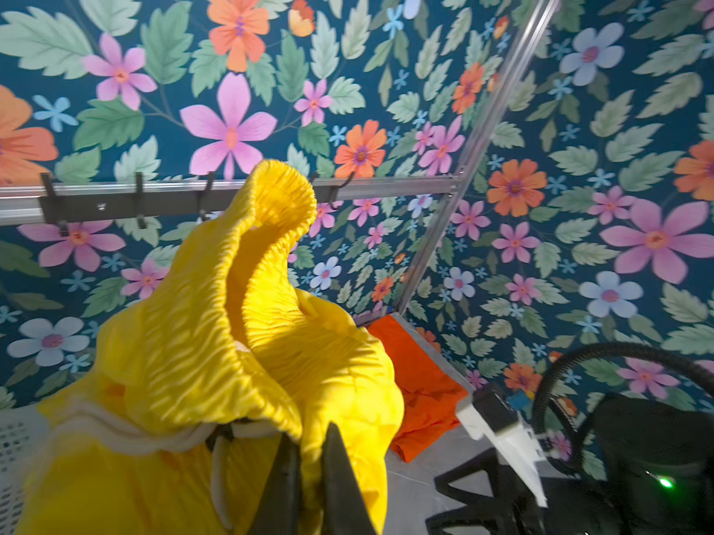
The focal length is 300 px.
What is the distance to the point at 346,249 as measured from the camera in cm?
70.0

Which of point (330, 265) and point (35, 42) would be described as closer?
point (35, 42)

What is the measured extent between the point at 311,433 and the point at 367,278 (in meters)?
0.757

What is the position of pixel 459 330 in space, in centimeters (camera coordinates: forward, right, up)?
(90.8, 28.4, -17.1)

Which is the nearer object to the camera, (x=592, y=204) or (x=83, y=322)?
(x=83, y=322)

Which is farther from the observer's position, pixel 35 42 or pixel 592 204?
pixel 592 204

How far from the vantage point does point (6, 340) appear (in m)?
0.331

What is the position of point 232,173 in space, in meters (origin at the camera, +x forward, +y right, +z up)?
(0.417, -0.184, 0.129)

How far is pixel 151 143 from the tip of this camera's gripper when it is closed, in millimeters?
382

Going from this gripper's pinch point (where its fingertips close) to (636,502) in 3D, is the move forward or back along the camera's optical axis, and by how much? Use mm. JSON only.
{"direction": "forward", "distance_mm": 178}

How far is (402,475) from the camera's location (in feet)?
1.921

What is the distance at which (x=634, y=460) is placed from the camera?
0.851 feet

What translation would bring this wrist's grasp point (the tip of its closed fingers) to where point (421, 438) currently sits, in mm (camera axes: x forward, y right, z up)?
(545, 142, -280)

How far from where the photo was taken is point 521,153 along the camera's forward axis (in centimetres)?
71.2

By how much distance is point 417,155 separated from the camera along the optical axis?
0.665 metres

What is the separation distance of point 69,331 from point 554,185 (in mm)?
909

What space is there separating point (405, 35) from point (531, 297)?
58.7 centimetres

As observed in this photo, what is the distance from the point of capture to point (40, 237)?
30.3 centimetres

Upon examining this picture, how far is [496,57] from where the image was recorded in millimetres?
647

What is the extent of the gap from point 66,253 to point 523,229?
849 mm

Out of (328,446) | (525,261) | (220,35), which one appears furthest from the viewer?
(525,261)

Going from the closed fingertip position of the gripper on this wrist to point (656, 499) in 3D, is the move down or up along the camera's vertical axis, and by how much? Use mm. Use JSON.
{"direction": "down", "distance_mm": 112}

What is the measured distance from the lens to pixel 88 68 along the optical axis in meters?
0.258

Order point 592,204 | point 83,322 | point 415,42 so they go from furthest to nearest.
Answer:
point 592,204
point 415,42
point 83,322

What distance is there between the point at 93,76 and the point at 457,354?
95.7 cm

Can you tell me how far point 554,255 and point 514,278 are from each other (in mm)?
94

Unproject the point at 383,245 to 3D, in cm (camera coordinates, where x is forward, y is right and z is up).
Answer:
(79.5, 6.2, 5.1)
